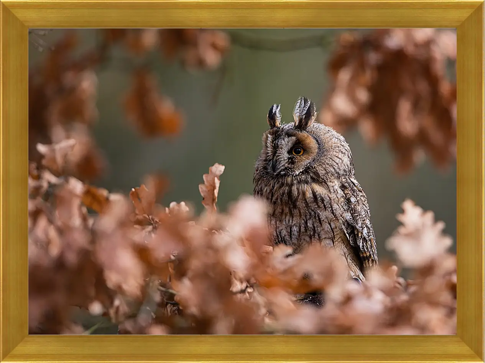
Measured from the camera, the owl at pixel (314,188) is 75.6 cm away.
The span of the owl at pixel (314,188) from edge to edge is 10.7 cm.
